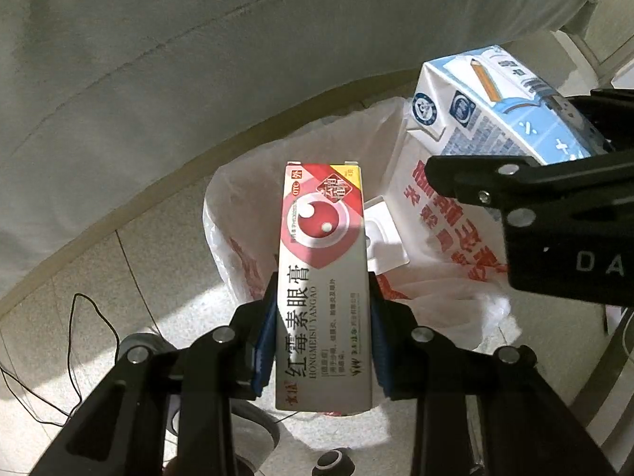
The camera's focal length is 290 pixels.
Prompt: need width of the long red-and-white cardboard ointment box
(in cm) Roughly is fine. Leave out the unit.
Response: 3

Prompt: How far does the long red-and-white cardboard ointment box located at x=322, y=291 sit from the blue-and-white milk carton located at x=491, y=107 in cm? Roughly is fine. Leave out the unit.
Response: 9

Prompt: How far does the blue-and-white milk carton lie from the point of view of this shot in cm? Roughly is fine. Leave out the unit.
Response: 8

